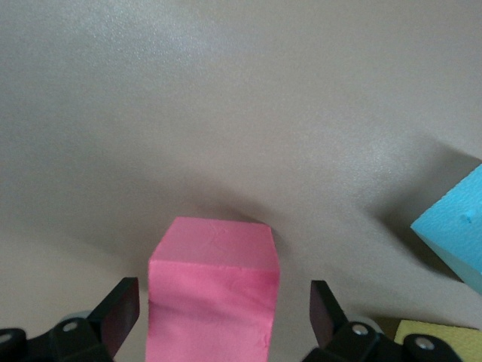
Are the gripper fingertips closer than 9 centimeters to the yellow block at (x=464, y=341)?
Nope.
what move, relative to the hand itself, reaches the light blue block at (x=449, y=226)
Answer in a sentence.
The fingertips need to go 12.6 centimeters to the right, 3.8 centimeters up and 0.2 centimeters forward.
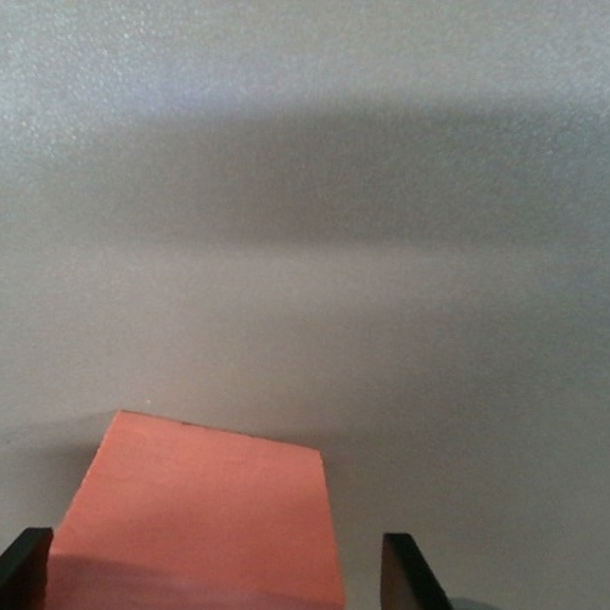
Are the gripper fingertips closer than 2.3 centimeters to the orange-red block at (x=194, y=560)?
Nope.
